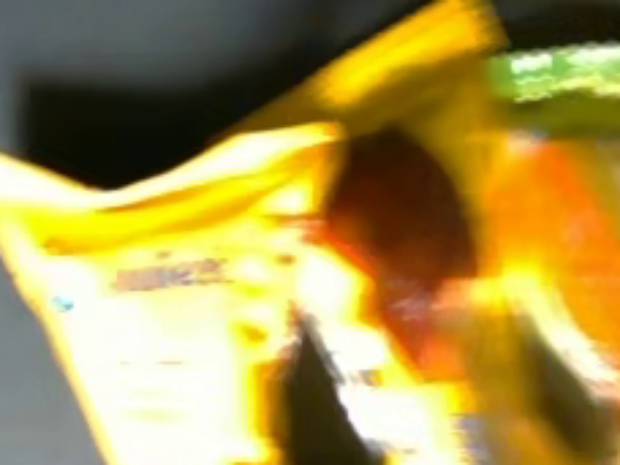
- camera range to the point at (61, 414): 19 centimetres.
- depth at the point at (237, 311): 15 centimetres.
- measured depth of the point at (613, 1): 17 centimetres.
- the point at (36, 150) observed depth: 17 centimetres.
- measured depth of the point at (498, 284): 15 centimetres.
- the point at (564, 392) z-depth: 16 centimetres.
